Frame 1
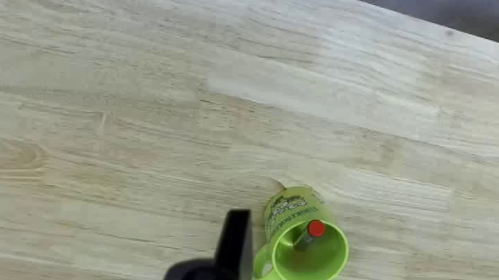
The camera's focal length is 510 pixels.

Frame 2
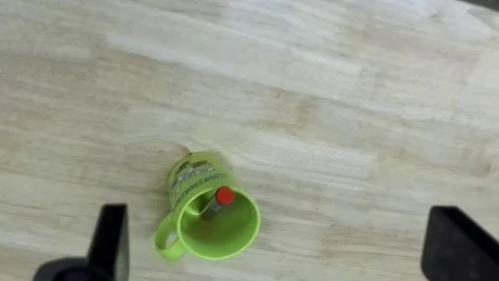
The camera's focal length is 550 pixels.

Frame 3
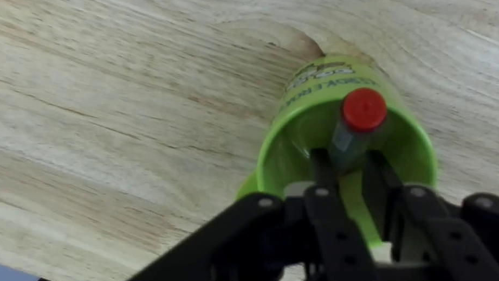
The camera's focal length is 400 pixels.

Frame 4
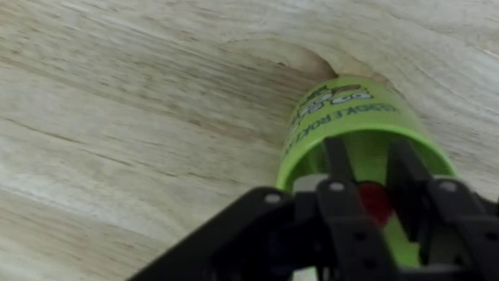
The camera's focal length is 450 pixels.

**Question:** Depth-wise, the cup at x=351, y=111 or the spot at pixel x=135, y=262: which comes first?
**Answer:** The cup at x=351, y=111

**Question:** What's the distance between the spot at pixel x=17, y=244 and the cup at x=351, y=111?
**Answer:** 278 millimetres

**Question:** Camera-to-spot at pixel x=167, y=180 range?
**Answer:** 318 millimetres

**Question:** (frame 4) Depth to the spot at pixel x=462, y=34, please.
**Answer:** 257 millimetres

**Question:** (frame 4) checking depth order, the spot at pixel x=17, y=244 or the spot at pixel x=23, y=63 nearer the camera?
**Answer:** The spot at pixel x=23, y=63

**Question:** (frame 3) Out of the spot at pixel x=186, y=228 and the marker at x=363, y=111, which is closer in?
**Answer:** The marker at x=363, y=111

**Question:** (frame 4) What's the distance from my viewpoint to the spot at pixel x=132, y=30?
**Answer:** 282 millimetres

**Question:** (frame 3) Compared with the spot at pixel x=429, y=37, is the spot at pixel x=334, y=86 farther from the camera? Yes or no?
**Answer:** No

